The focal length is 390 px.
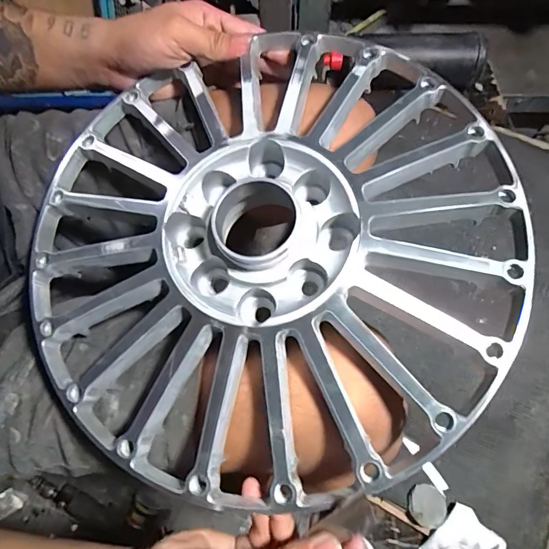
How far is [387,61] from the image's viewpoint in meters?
0.32

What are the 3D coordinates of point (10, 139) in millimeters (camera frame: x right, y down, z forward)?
(-258, -131, 382)

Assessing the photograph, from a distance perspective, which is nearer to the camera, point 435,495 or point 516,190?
point 516,190

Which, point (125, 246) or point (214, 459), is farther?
point (125, 246)

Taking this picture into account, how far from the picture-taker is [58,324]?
0.959 feet

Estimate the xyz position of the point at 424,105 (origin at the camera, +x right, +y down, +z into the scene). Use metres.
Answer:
(0.118, -0.133, 0.306)

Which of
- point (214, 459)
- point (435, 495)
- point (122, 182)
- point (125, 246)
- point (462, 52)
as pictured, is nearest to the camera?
point (214, 459)

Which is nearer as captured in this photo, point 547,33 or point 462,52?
point 462,52

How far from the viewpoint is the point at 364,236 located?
26.8 cm

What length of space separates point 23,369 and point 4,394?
0.02 meters

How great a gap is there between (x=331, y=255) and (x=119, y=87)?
24.9cm

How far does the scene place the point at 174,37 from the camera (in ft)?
1.02

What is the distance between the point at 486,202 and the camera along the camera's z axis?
269mm

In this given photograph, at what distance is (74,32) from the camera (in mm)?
327

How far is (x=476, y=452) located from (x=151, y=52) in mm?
591

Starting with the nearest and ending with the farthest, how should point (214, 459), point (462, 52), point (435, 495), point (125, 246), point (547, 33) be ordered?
point (214, 459), point (125, 246), point (435, 495), point (462, 52), point (547, 33)

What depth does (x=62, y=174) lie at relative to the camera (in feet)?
1.10

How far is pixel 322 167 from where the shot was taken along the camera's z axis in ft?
0.96

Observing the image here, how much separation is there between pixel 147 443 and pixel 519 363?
49.7cm

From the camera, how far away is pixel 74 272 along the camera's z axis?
12.49 inches

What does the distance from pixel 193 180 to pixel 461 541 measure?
0.54 meters

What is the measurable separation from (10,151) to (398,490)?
0.60 m

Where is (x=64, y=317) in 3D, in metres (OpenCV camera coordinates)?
(-0.155, 0.032, 0.292)
